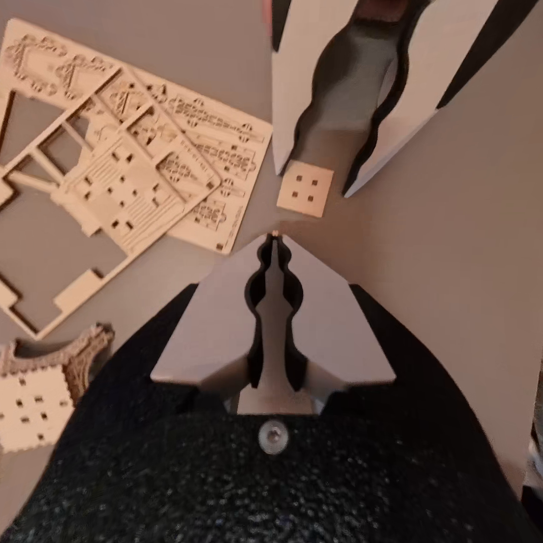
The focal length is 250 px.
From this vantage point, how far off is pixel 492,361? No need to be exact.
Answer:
0.19 metres
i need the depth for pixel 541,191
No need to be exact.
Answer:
0.17 metres
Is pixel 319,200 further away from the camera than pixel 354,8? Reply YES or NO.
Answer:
YES
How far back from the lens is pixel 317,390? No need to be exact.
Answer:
0.07 metres
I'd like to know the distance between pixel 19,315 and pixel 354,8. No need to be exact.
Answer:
0.26 metres
